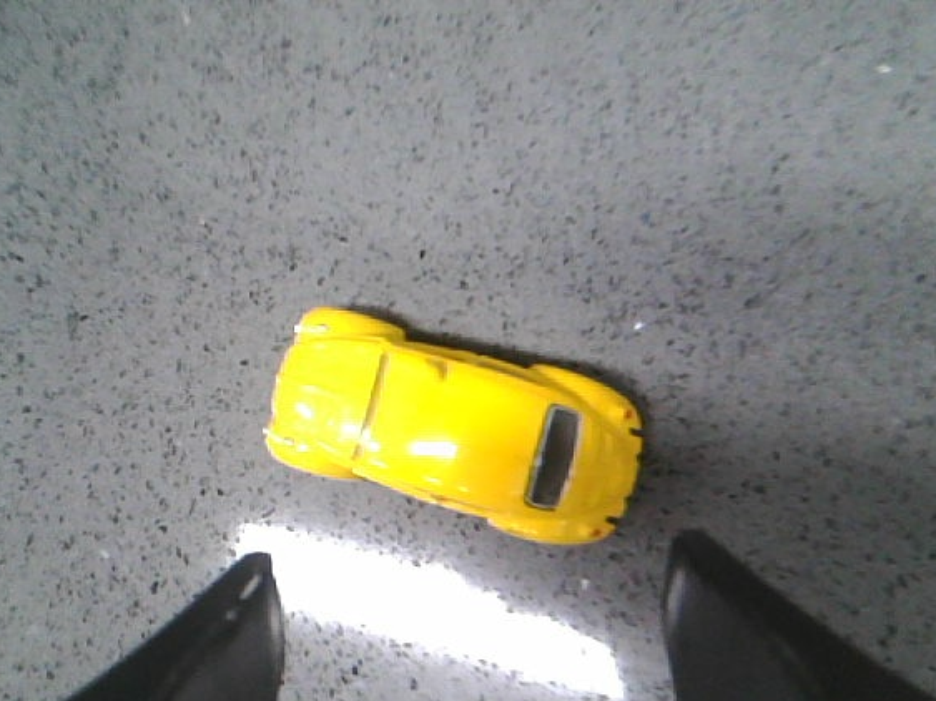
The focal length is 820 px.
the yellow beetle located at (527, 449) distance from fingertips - 9 cm
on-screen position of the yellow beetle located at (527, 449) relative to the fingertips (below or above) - above
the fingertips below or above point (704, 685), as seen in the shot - above
